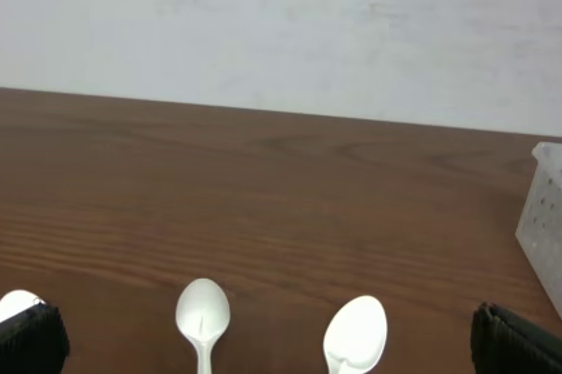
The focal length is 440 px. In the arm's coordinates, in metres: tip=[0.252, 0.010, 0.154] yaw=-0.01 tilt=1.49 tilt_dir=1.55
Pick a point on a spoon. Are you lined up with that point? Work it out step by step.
Spoon: at (354, 342)
Where the gripper would land if lowered vertically: below the image
Error right in the image ~ 0.069 m
Error up in the image ~ 0.119 m
Image right, in the arm's axes = (cos(yaw), sin(yaw)) = (cos(-0.01), sin(-0.01)) = (1.000, -0.010)
Image up, in the arm's axes = (-sin(yaw), cos(yaw)) = (0.010, 1.000)
Move = error right * image right + error up * image up = 0.069 * (1.000, -0.010) + 0.119 * (0.010, 1.000) = (0.070, 0.118) m
New position = tip + move = (0.252, 0.010) + (0.070, 0.118) = (0.322, 0.128) m
Length of the move = sqrt(0.070**2 + 0.118**2) = 0.137 m
Lined up (within 0.02 m)? 0.137 >= 0.02, so no
